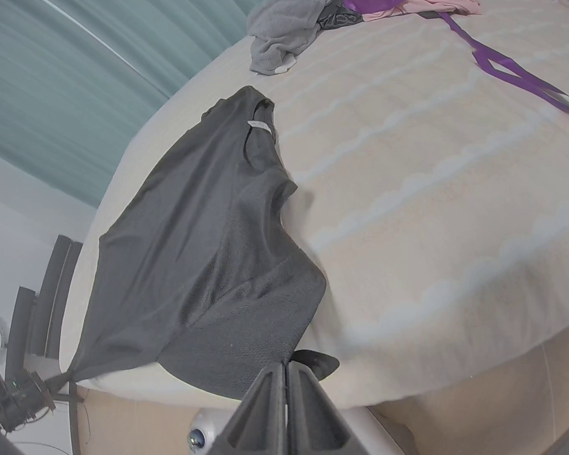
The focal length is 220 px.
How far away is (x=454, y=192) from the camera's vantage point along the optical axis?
0.13 metres

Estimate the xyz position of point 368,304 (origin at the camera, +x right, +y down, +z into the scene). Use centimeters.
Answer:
(5.5, 4.9, 12.9)

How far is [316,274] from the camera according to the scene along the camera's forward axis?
0.15 m

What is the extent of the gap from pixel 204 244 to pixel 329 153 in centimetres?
16.3

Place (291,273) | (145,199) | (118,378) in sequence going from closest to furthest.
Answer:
(291,273)
(118,378)
(145,199)

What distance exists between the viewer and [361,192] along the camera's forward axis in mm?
170

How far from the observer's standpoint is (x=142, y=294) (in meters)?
0.26

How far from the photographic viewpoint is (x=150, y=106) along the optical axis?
141.0 centimetres

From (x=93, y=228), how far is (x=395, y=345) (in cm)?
115.0

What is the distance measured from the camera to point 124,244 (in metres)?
0.39

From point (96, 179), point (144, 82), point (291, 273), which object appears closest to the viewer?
point (291, 273)

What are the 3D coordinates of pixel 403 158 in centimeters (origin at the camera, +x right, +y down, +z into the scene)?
(9.7, -5.8, 16.3)

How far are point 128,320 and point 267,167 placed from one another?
29.3cm

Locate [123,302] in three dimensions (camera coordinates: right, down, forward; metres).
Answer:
(-0.267, 0.117, 0.289)

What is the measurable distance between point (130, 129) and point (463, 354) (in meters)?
2.21

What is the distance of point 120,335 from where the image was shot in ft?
0.81

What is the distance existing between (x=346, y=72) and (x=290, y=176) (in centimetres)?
18.8

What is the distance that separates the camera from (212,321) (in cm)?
17.1

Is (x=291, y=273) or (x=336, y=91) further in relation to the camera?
(x=336, y=91)

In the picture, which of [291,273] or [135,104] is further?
[135,104]

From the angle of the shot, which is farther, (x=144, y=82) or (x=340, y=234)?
(x=144, y=82)

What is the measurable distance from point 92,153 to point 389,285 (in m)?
2.48

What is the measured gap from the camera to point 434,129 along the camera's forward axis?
159mm
